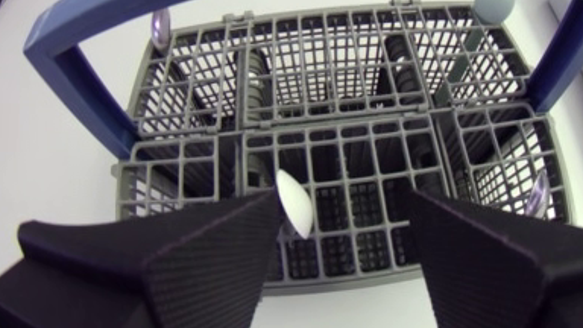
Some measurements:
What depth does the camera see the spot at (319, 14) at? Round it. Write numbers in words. eighteen centimetres
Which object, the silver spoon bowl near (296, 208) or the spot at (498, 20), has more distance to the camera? the spot at (498, 20)
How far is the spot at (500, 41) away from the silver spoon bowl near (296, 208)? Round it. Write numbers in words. fifteen centimetres
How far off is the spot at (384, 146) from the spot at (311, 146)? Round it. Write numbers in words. three centimetres
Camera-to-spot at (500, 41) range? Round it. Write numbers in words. seventeen centimetres
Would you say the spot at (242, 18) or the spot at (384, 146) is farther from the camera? the spot at (242, 18)
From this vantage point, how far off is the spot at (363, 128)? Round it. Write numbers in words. fifteen centimetres
